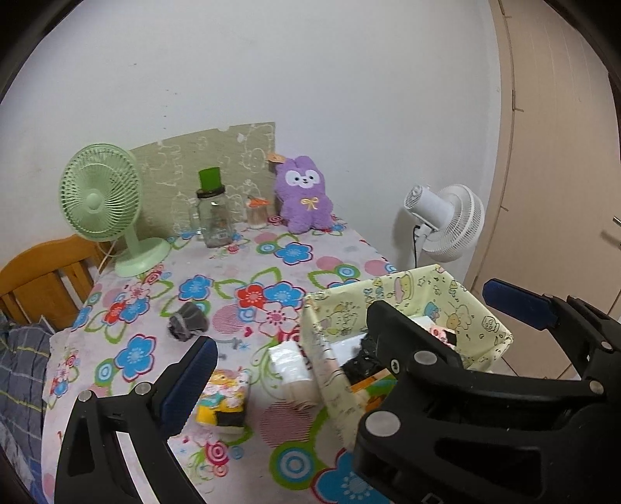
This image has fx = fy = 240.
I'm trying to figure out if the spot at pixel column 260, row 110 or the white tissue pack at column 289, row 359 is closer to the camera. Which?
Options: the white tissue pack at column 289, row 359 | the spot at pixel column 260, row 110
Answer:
the white tissue pack at column 289, row 359
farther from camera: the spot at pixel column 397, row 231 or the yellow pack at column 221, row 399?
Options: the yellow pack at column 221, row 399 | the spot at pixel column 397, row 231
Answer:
the spot at pixel column 397, row 231
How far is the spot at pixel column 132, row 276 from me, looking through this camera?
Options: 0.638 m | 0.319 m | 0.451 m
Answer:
0.451 m
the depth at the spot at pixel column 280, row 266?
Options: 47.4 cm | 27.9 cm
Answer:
47.4 cm
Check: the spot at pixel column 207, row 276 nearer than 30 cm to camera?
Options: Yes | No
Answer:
No
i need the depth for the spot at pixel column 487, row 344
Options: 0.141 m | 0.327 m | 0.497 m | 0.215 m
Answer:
0.215 m
